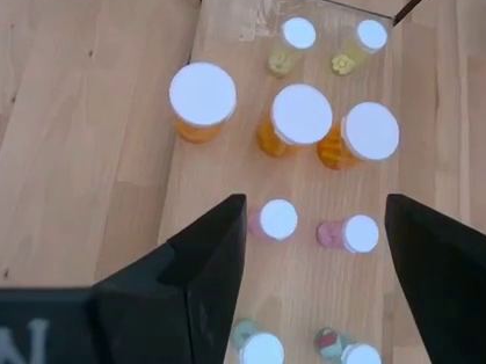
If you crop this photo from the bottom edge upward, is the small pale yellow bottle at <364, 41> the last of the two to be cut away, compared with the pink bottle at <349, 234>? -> yes
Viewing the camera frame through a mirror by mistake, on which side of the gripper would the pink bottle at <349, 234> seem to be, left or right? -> left
